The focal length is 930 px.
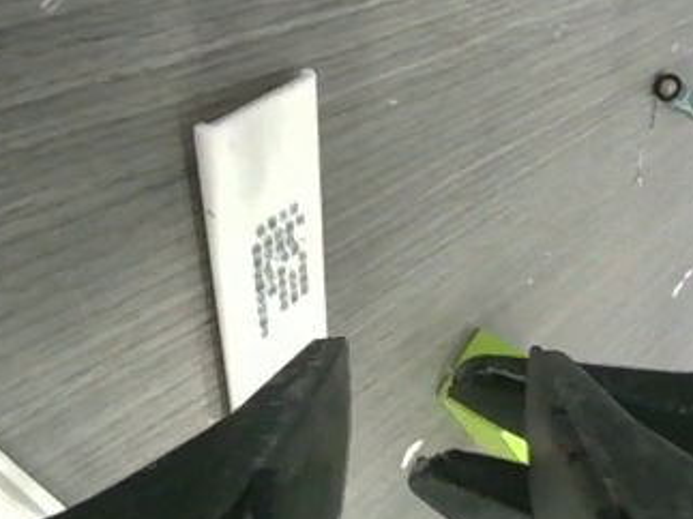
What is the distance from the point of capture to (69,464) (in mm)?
171

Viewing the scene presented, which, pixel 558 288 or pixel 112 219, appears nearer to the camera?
pixel 112 219

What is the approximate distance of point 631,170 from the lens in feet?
1.096

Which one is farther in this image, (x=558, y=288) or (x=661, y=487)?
(x=558, y=288)

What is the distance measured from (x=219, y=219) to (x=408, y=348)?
94mm

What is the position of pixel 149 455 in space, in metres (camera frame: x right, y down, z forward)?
(-0.038, 0.038, 0.187)

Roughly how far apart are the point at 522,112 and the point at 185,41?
124mm

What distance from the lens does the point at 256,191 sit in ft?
0.589

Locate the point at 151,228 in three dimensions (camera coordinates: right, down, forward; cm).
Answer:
(-3.3, -0.5, 16.4)

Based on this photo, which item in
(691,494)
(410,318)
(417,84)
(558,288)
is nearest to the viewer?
(691,494)

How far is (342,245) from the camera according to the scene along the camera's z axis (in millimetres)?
210

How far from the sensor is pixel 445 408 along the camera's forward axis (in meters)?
0.286

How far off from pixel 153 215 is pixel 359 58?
55mm

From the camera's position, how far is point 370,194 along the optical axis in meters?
0.210

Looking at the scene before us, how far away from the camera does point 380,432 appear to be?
25.9cm

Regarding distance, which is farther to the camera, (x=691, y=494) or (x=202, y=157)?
(x=202, y=157)

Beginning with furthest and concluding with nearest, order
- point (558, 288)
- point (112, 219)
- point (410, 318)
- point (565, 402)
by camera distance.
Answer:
point (558, 288)
point (410, 318)
point (112, 219)
point (565, 402)

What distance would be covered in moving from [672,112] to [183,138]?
0.245 m

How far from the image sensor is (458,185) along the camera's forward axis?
0.784 ft

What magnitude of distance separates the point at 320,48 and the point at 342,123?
0.74 inches

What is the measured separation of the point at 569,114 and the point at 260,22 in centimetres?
13.8

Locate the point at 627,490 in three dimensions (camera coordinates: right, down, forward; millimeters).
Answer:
(26, 21, 82)

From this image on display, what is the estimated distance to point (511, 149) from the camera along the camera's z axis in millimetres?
255
